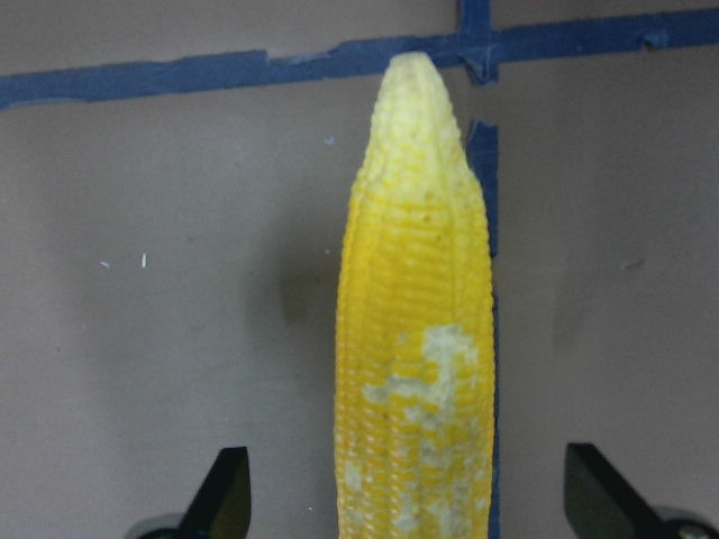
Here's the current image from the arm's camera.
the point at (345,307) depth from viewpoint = 5.7 inches
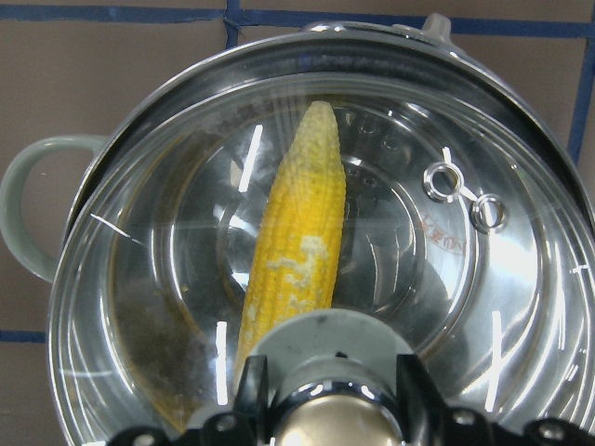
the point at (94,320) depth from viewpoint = 7.8 inches
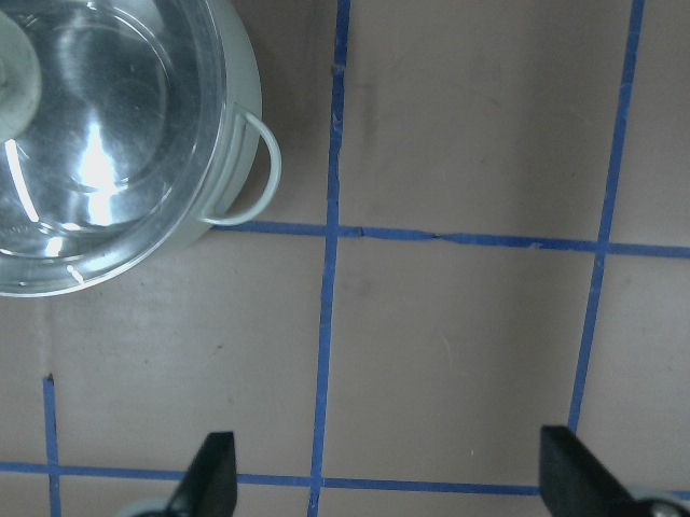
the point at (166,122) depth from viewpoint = 14.6 inches
